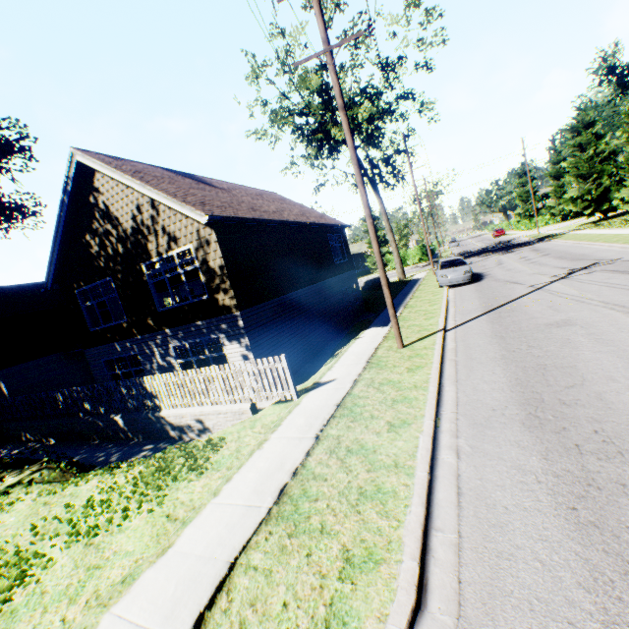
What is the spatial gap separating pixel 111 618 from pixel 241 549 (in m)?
1.47

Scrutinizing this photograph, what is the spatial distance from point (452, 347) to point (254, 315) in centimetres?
715

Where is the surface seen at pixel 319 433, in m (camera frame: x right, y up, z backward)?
(0.11, -2.35, -6.18)

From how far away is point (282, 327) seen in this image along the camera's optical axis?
45.7ft

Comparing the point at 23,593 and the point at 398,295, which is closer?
the point at 23,593

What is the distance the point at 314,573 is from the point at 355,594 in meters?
0.52

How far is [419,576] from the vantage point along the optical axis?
10.1ft

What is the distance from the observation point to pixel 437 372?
744 cm

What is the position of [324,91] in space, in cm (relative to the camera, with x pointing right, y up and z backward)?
(84, 1820, -2572)

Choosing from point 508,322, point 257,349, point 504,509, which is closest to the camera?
point 504,509

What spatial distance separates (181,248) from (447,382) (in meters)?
10.2

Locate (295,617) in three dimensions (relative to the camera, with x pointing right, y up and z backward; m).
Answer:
(-0.18, -2.86, -2.96)

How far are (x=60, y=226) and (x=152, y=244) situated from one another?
5050 mm

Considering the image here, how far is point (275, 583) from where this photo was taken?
336 cm

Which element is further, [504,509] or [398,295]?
[398,295]

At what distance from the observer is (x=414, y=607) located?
111 inches

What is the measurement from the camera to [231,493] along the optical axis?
5.09 metres

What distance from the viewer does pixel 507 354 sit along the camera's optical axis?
301 inches

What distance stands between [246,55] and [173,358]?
2700 centimetres

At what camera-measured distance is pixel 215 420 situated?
31.7 feet

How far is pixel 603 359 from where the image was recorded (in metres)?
6.19

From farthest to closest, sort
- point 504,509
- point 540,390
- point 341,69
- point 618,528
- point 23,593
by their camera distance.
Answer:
point 341,69
point 540,390
point 23,593
point 504,509
point 618,528

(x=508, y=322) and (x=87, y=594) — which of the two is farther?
(x=508, y=322)
